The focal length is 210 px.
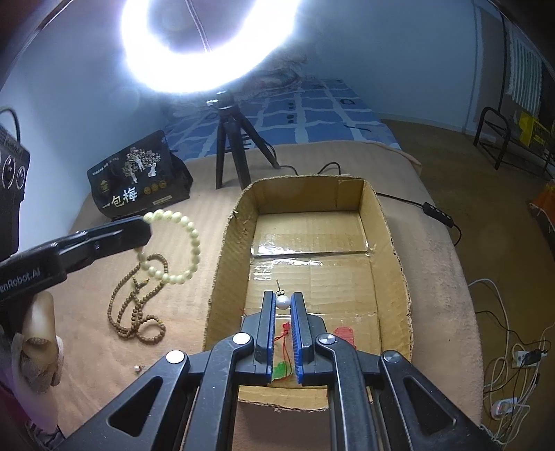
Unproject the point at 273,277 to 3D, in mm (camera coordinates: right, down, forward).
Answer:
(-7, 45, 262)

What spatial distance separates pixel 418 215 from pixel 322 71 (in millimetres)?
1394

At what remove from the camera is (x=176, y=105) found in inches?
34.05

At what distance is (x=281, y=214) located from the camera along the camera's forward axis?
325 mm

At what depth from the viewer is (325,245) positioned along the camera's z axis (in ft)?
0.91

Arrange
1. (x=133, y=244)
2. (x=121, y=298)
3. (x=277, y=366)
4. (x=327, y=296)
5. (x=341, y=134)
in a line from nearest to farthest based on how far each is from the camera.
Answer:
(x=133, y=244), (x=277, y=366), (x=327, y=296), (x=121, y=298), (x=341, y=134)

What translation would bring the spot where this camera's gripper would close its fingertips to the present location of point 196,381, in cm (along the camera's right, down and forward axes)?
(-3.1, 1.5, -6.7)

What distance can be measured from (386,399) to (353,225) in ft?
0.86

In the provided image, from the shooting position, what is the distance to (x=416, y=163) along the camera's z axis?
396 millimetres

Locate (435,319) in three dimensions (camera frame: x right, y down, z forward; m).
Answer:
(0.190, 0.095, 0.195)

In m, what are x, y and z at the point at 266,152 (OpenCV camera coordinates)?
(-0.023, -0.169, 0.384)

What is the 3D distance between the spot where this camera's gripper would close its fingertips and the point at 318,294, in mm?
122

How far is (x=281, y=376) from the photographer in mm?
183

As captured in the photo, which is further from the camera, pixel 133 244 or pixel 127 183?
pixel 127 183

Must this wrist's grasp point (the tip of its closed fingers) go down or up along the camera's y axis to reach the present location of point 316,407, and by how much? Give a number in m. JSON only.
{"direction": "down", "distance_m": 0.087}

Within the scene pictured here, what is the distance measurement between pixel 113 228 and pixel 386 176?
42.4 cm

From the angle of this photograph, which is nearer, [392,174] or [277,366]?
[277,366]

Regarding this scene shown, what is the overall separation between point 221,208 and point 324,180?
189mm

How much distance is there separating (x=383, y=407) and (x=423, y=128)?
1.84 m

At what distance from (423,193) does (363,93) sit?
1352 millimetres

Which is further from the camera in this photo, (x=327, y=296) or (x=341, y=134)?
(x=341, y=134)

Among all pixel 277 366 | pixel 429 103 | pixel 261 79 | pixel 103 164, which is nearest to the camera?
pixel 277 366

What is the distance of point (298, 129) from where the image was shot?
0.56m

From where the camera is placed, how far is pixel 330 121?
577 millimetres

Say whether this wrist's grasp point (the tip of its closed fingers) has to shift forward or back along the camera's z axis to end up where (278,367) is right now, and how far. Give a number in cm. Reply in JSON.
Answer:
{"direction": "forward", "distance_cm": 6.0}

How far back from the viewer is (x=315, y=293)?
0.24 metres

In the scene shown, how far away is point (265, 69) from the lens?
758 mm
